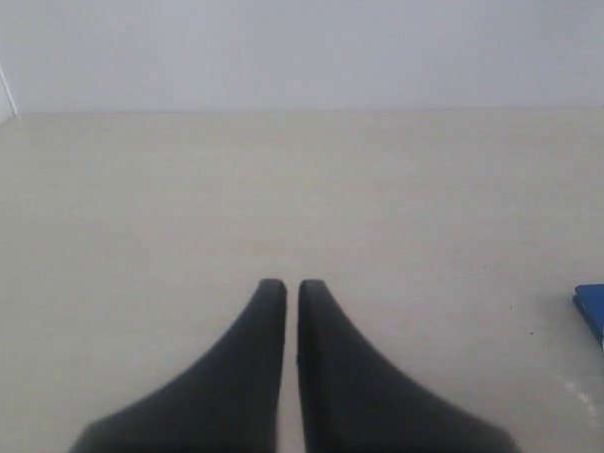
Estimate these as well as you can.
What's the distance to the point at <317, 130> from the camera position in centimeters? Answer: 60.3
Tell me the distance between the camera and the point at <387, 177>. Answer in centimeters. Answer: 51.0
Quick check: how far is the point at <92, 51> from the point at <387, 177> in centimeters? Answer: 39.6
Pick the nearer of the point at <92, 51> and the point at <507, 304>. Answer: point at <507, 304>
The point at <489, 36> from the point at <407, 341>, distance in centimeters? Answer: 42.0
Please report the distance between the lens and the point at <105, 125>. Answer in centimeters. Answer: 62.8
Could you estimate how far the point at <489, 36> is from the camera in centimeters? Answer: 58.2
